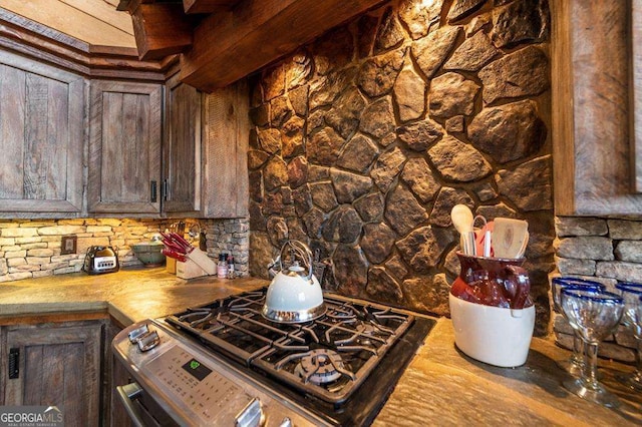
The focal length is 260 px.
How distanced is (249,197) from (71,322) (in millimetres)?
1090

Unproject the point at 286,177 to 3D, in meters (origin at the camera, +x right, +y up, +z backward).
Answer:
(-0.21, 0.21, -1.54)

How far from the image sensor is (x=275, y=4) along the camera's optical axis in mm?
1016

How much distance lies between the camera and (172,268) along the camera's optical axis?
191cm

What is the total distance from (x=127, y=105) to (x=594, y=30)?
2.25 m

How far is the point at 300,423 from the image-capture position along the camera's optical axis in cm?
51

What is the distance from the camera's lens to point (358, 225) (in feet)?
4.08

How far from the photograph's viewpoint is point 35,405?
1.22 meters

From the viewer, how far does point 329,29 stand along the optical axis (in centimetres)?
125

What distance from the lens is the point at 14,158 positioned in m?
1.45

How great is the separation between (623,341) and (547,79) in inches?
30.7

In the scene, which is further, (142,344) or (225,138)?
(225,138)

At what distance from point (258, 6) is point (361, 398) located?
1.40 meters

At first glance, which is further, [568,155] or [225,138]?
[225,138]

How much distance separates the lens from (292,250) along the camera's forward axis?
1.37 m

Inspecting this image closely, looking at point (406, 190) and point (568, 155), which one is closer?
point (568, 155)

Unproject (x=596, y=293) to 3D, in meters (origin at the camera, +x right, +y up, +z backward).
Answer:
(0.69, -0.20, -0.65)

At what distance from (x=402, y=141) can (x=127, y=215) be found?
1.81 metres

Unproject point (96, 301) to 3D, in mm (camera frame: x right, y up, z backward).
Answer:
(-1101, -431, -1276)

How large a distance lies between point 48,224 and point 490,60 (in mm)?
2726

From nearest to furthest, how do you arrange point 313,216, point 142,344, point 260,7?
point 142,344
point 260,7
point 313,216

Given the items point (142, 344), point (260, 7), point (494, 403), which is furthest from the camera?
point (260, 7)

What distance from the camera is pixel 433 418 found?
1.69 feet
